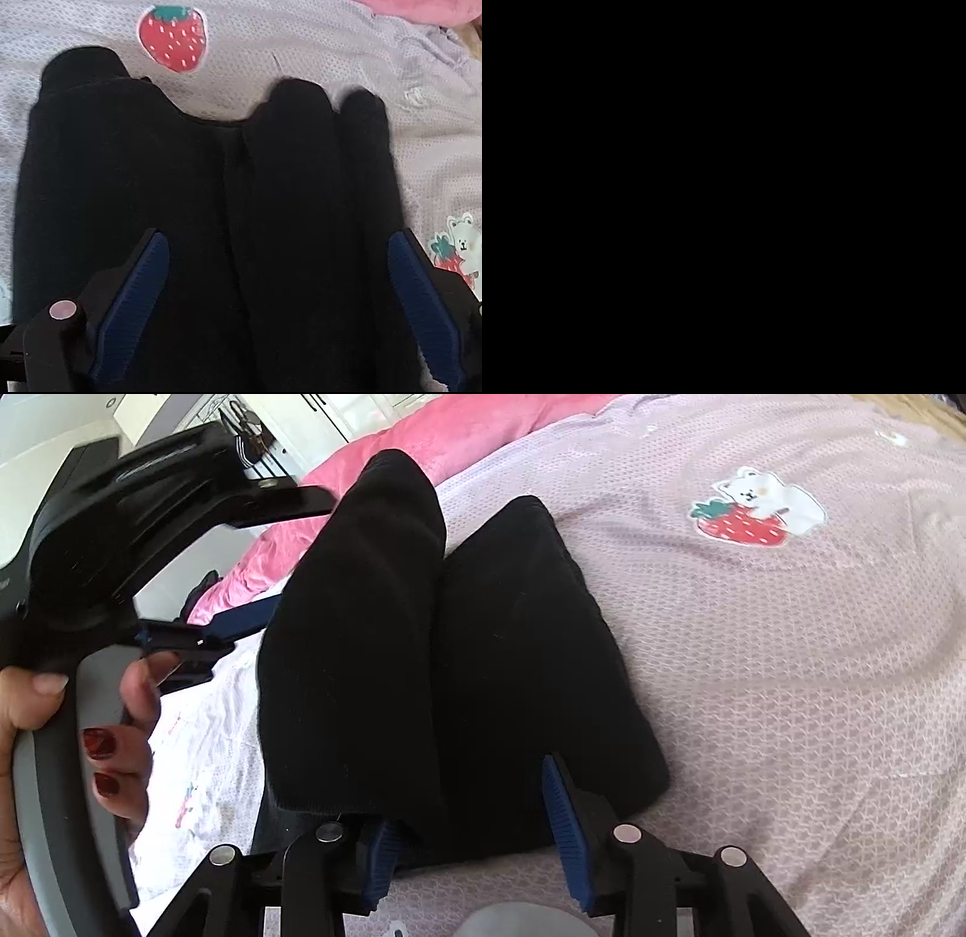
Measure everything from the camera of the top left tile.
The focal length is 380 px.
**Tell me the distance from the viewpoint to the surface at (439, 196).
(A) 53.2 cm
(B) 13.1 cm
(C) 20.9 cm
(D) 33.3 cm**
(D)

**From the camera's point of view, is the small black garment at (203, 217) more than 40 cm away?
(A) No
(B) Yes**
(A)

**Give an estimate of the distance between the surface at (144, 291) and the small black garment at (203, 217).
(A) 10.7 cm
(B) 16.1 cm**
(A)

